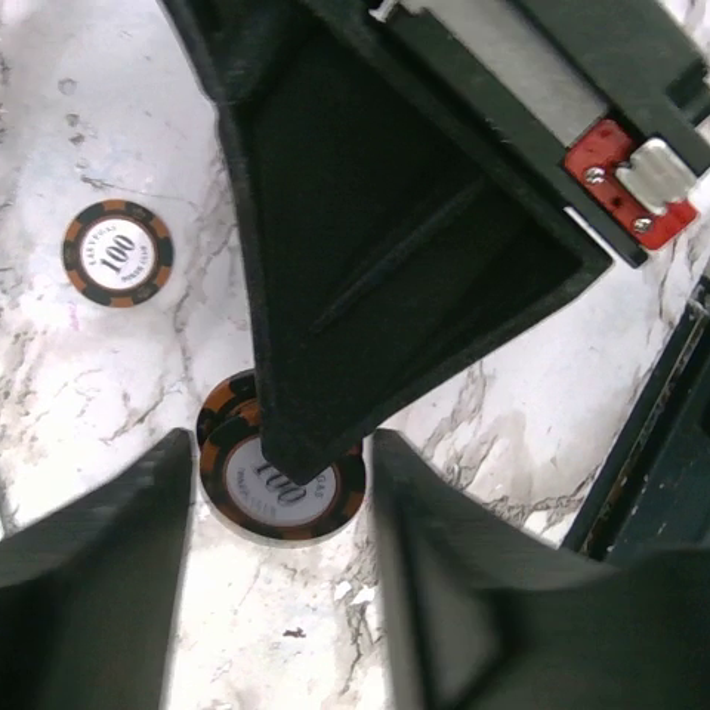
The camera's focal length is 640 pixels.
### How wide is the orange-and-black chip located at (x=116, y=244) where the fingers would close on it?
40 mm

### Guess how far the orange-and-black chip located at (x=116, y=244) is from the lens.
238 mm

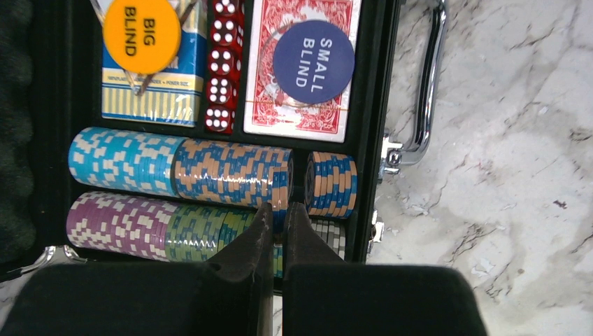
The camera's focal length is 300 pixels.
### How wide is the blue disc located at (x=314, y=52) where the fingers would close on it?
47 mm

### Guess how far the blue disc located at (x=314, y=52) is from the lens.
175 mm

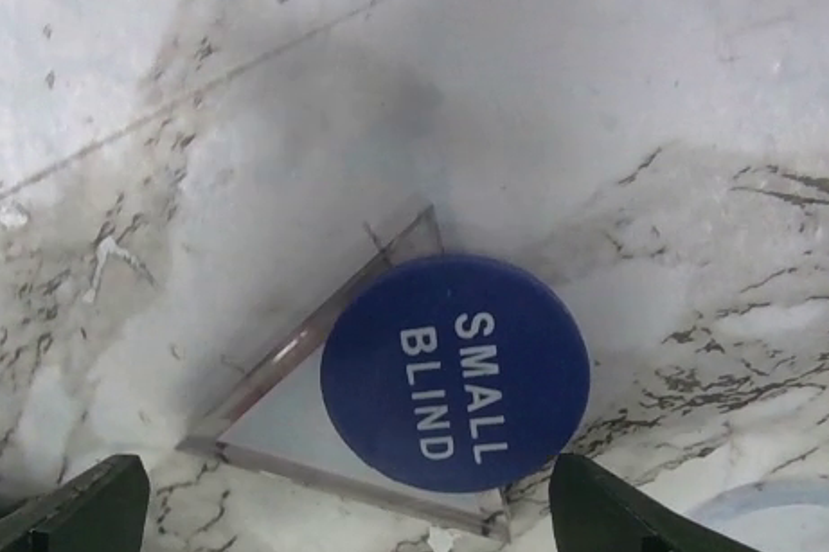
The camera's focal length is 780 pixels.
### Guess how far the blue disc located at (x=455, y=360) is from the lens.
136 mm

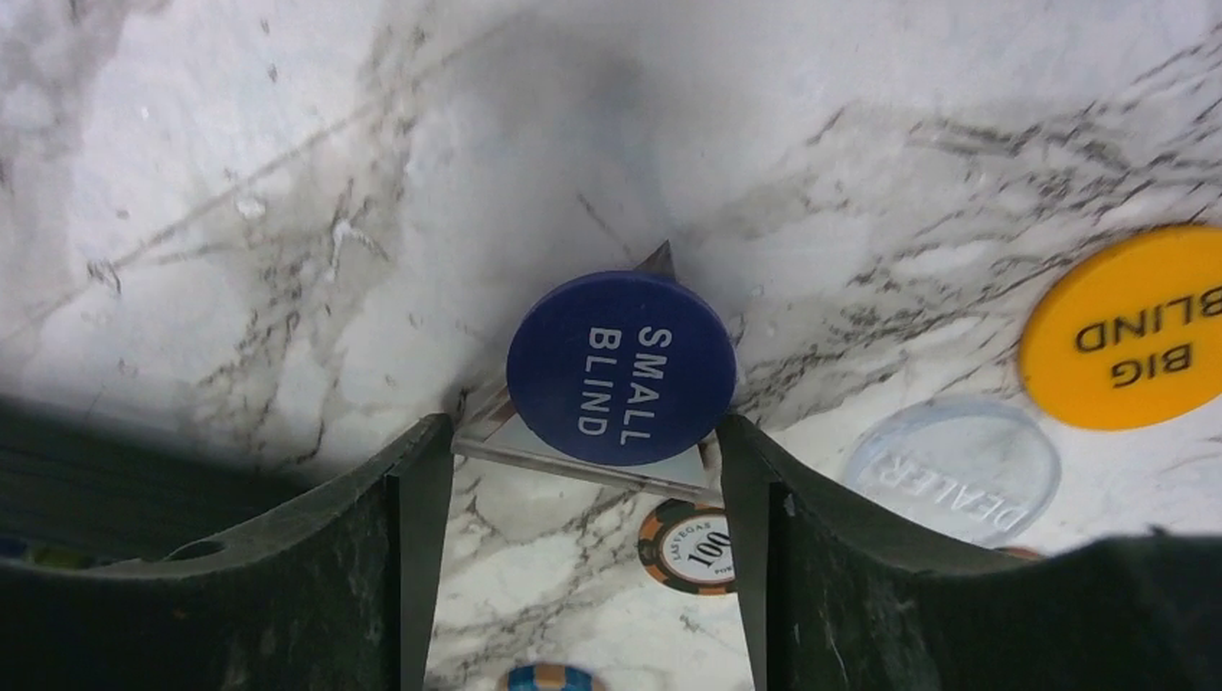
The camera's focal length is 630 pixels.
### Guess how far the blue disc located at (x=621, y=351) is from the lens.
118 mm

